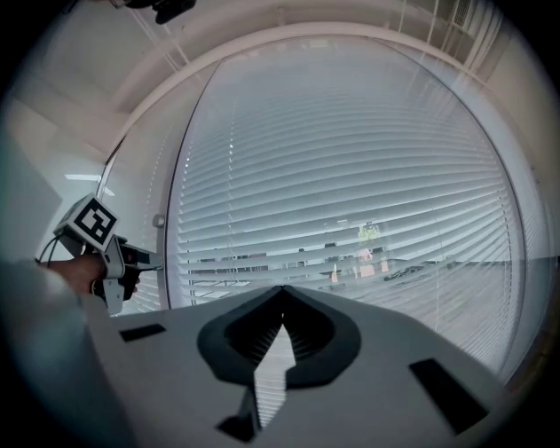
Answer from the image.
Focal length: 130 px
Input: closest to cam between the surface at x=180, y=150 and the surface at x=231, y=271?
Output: surface at x=231, y=271
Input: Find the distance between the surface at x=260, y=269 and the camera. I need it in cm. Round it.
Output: 22
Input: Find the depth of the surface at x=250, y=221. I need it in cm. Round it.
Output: 24
